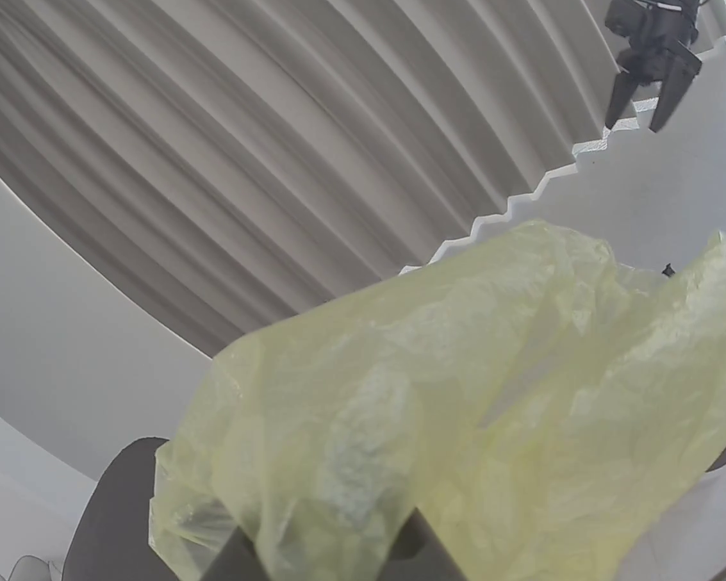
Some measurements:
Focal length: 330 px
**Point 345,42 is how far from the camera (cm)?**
Point 345,42 sits about 102.1 centimeters away.

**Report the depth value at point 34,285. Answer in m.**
1.268 meters.

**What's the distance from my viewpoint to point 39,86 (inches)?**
It's about 37.6 inches away.

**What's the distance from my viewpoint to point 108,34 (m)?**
Looks like 0.882 meters.

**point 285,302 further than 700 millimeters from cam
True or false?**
True

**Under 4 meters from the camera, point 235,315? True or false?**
True

